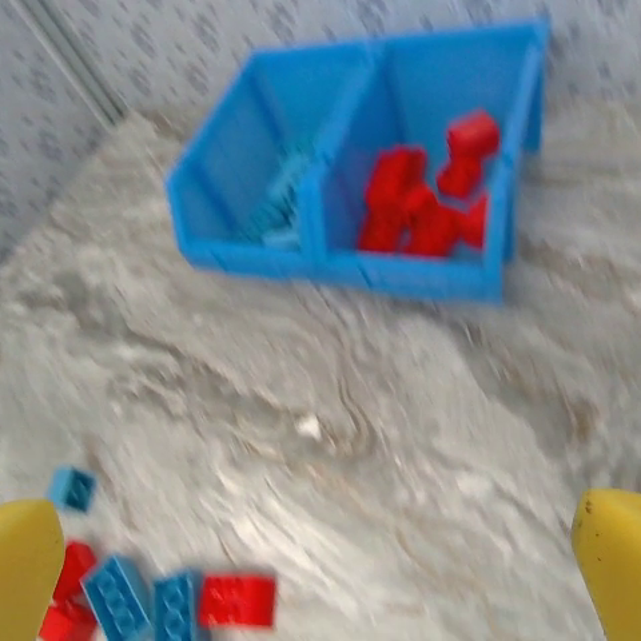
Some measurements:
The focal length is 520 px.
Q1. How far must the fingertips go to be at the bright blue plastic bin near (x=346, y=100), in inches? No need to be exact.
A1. approximately 17 in

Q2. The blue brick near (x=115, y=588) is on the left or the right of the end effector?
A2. left

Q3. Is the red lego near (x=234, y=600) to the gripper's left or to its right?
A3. left

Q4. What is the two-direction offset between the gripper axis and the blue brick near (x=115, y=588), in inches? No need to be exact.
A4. 6 in to the left, then 10 in down

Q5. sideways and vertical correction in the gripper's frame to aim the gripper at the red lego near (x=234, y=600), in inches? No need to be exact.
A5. 2 in to the left, then 10 in down

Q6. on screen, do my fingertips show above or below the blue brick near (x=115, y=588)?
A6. above

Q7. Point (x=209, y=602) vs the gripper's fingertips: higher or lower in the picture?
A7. lower

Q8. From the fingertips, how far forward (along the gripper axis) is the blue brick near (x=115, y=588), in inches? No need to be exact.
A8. approximately 7 in

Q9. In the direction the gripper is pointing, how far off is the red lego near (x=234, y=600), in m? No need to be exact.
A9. approximately 0.17 m

